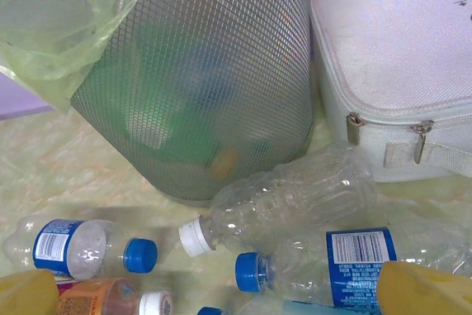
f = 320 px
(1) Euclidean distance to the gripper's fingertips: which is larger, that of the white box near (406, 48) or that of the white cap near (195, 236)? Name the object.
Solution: white box
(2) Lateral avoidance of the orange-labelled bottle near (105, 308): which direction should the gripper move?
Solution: right
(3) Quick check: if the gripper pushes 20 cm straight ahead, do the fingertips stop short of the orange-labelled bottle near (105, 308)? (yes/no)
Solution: No.
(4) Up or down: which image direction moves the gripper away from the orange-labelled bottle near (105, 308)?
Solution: up
